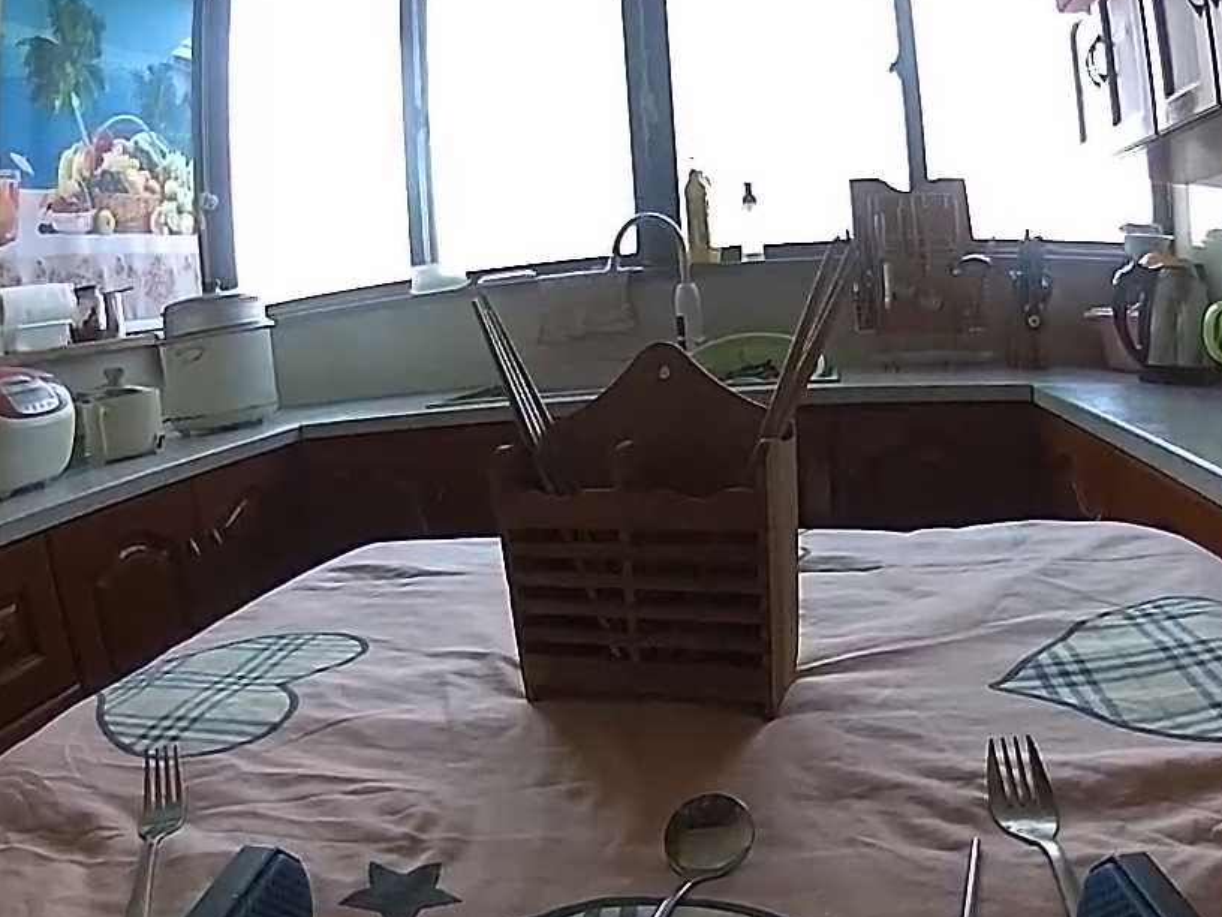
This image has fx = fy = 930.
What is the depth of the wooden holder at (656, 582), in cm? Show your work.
Physical size ≈ 18.9 cm
Edges: (646, 351), (646, 698)
Apparent size = 698 - 351 = 347 px
Depth = focal length · physical size / apparent size = 930 · 18.9 / 347 = 50.7 cm
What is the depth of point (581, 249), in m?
2.30
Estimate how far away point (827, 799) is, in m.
0.38
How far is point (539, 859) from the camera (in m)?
0.34
